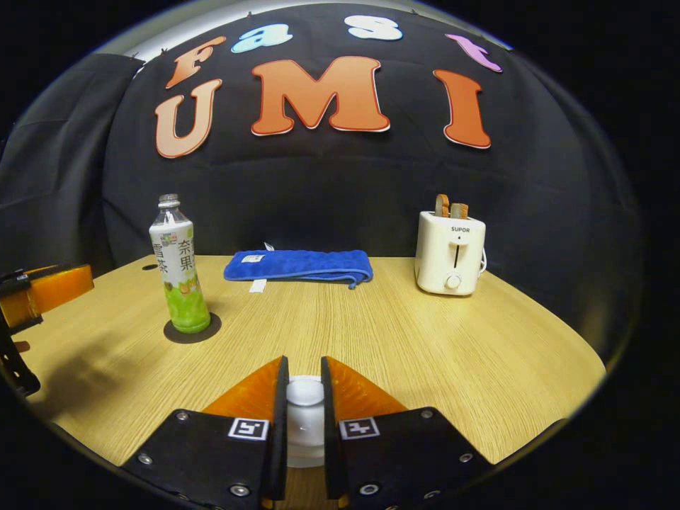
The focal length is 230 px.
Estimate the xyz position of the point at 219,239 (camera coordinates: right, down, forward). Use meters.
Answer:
(-0.378, -0.060, 0.644)

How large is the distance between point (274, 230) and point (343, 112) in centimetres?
43.4

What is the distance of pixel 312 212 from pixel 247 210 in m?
0.194

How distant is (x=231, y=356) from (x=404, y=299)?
0.318 meters

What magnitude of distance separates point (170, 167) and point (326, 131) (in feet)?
1.674

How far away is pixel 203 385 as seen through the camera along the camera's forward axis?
16.3cm

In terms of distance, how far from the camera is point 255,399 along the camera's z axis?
0.084m

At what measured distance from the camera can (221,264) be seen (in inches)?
22.82

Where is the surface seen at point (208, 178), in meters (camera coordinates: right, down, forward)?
(-0.384, -0.268, 0.563)

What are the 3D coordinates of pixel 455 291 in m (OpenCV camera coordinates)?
(0.232, 0.078, 0.404)

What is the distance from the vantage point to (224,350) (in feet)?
0.755

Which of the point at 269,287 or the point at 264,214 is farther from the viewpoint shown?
the point at 264,214

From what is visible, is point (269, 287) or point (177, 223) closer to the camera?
point (177, 223)

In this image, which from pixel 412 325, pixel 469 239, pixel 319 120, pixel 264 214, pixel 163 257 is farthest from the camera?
pixel 264 214

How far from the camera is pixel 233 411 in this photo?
0.227ft

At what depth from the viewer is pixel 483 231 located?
37.1 centimetres

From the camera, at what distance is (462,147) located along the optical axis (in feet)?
1.668

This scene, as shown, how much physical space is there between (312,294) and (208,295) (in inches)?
8.14

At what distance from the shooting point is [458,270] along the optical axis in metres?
0.394

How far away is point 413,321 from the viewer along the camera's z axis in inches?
12.98

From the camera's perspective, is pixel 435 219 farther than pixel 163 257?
Yes

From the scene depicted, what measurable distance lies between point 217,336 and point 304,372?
14.0cm

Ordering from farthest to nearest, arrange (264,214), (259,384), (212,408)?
1. (264,214)
2. (259,384)
3. (212,408)
